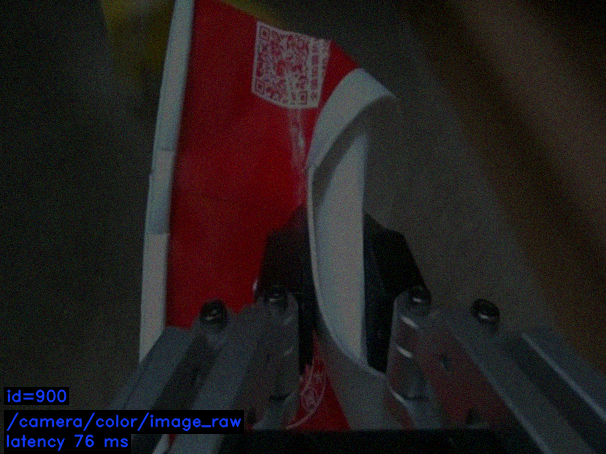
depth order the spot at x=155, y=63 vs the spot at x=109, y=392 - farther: The spot at x=155, y=63
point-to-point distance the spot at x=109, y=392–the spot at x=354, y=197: 20.6 cm
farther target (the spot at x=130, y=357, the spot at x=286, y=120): The spot at x=130, y=357
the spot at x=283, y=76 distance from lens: 14.0 cm
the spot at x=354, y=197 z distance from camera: 12.4 cm
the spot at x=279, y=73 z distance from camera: 13.9 cm
